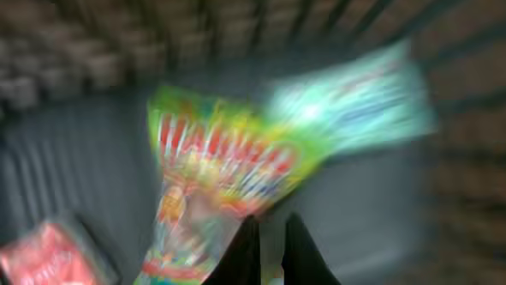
Operator: Scanning the camera image from right to left, does the red packet near x=43, y=255 show up earlier than the gripper?
Robot: No.
Operator: Would a coin placed midway between the red packet near x=43, y=255 and the teal packet near x=360, y=105 be on the right of the teal packet near x=360, y=105 in the photo?
Robot: No.
